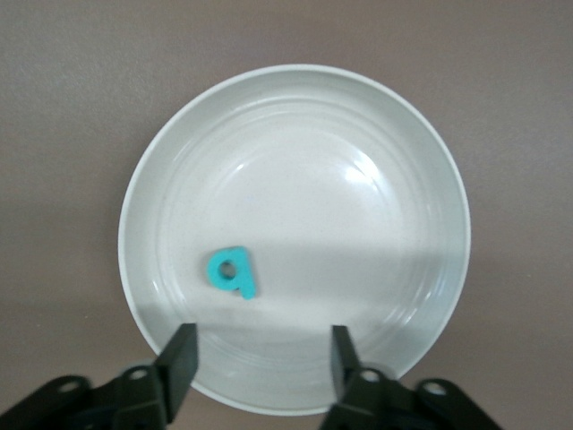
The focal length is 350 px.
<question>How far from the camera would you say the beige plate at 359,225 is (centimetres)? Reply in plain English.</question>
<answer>Along the camera's viewing axis, the beige plate at 359,225 is 21.5 centimetres out.</answer>
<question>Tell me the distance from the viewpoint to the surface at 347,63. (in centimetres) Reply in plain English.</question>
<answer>The surface at 347,63 lies at roughly 20.9 centimetres from the camera.</answer>
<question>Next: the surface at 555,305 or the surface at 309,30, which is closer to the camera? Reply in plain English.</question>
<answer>Of the surface at 555,305 and the surface at 309,30, the lower depth value goes to the surface at 309,30.</answer>
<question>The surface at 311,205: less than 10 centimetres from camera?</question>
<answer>no</answer>
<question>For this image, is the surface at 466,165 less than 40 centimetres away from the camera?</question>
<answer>yes</answer>
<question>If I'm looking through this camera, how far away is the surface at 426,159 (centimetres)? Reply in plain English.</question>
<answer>The distance between the lens and the surface at 426,159 is 20.2 centimetres.</answer>
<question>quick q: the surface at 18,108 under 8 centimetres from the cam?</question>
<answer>no</answer>
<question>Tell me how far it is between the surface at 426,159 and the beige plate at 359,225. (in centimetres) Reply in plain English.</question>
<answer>The segment joining the surface at 426,159 and the beige plate at 359,225 has a length of 5.5 centimetres.</answer>
